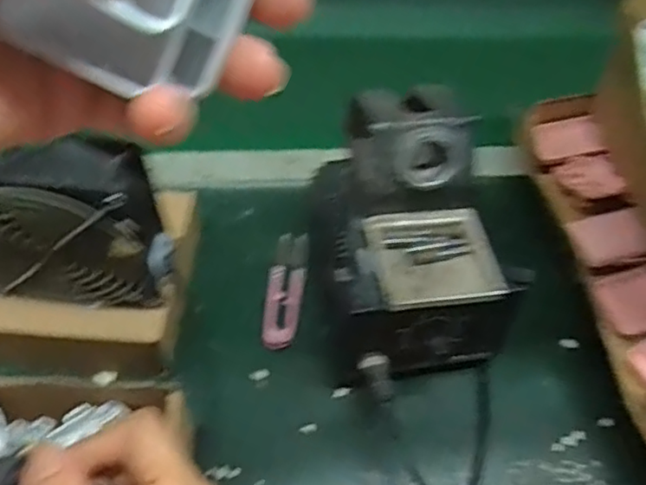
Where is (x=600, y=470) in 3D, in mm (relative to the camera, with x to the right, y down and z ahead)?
(186, 153, 427)

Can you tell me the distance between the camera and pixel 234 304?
48.8cm

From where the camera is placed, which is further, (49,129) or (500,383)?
(500,383)

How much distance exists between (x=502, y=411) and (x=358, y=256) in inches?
6.17

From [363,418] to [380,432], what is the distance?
15 mm

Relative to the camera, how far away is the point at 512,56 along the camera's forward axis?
666 mm

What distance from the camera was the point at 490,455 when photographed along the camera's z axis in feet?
1.413

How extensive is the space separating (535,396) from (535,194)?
164 mm

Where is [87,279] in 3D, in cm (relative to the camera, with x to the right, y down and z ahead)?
(-14.6, 2.3, 39.3)

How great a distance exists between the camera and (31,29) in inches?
6.50

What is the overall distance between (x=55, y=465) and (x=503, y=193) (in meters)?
0.400

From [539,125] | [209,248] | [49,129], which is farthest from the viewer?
[539,125]

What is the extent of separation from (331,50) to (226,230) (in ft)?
0.773

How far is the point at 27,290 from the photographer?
16.33 inches

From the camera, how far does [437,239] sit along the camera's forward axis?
1.355 ft

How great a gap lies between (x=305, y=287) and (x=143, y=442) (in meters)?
0.247

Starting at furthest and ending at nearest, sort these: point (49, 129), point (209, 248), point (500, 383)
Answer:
1. point (209, 248)
2. point (500, 383)
3. point (49, 129)

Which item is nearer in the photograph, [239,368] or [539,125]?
[239,368]

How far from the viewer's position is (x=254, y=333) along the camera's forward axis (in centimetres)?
47.5

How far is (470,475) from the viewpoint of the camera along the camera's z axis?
42.0 centimetres

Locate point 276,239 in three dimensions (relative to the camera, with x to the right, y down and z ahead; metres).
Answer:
(-0.038, -0.002, 0.525)

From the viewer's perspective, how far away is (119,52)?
0.570 feet

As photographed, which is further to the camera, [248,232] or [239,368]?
[248,232]
